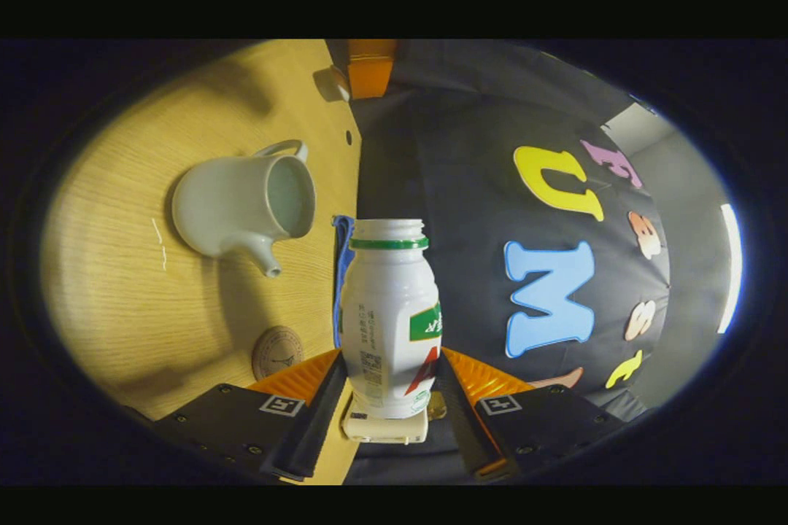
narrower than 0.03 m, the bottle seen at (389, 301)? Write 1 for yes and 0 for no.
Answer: 0
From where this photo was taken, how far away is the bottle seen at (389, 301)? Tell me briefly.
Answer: The bottle seen at (389, 301) lies at roughly 105 mm from the camera.
